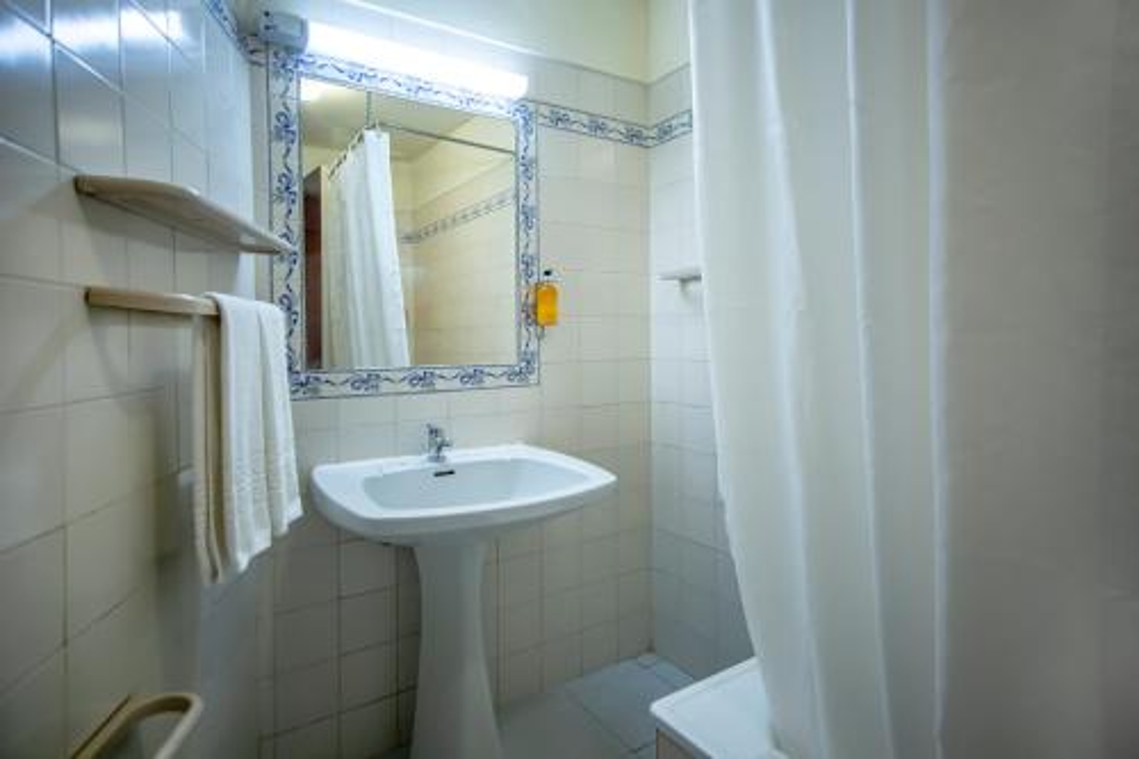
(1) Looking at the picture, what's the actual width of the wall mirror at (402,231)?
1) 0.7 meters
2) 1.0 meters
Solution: 1
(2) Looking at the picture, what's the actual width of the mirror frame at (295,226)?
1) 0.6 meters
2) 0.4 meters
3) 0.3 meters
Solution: 1
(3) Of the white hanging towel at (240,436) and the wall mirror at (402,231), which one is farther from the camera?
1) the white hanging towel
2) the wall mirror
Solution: 2
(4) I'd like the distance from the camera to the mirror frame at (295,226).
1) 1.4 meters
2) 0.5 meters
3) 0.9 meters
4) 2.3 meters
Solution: 1
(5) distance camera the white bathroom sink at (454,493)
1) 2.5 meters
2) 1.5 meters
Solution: 2
